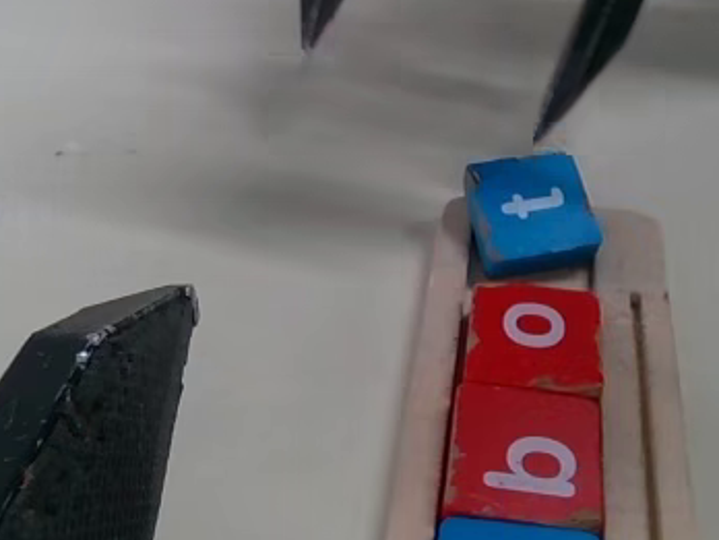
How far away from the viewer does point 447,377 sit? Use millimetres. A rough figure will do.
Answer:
The depth is 189 millimeters.
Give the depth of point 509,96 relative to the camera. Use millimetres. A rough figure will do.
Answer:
It's 273 millimeters away.
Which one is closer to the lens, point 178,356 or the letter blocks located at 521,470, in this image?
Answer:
Looks like point 178,356.
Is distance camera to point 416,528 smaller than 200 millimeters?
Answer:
Yep
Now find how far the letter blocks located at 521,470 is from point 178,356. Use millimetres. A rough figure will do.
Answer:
Around 86 millimeters.
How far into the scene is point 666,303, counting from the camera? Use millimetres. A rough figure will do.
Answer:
Looks like 201 millimeters.
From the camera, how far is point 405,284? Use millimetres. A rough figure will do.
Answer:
Depth: 215 millimeters.
